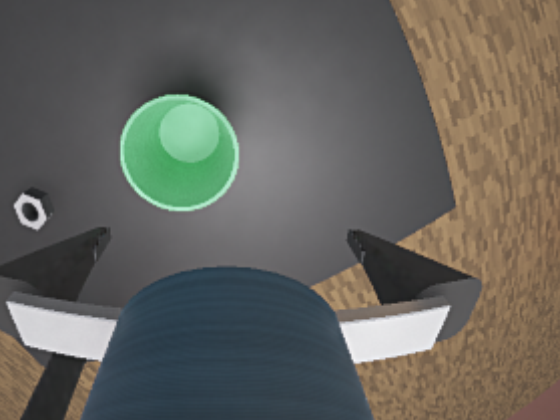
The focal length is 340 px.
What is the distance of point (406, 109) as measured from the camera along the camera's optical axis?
32.2 centimetres

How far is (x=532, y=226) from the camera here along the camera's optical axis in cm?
150.2

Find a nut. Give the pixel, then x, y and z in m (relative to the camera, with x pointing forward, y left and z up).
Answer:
[31, 212], at (0.307, 0.277, -0.013)

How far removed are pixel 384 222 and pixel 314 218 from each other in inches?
3.36

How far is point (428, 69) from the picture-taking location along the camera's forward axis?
106.3 centimetres

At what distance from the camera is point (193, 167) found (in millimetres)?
303

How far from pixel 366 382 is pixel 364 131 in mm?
1906

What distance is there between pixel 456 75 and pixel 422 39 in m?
0.204

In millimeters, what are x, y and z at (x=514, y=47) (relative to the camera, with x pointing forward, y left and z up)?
(1068, -1021, 616)

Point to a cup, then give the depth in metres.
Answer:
(179,153), 0.305 metres

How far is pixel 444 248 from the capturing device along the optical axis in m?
1.427

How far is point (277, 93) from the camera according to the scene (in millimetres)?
298

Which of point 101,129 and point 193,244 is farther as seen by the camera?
point 193,244

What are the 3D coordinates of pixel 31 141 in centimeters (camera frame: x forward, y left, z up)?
(27.9, 25.9, 6.4)

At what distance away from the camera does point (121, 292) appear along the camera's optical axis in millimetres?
374

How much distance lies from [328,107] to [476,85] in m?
1.153

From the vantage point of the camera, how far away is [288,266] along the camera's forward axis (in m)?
0.384
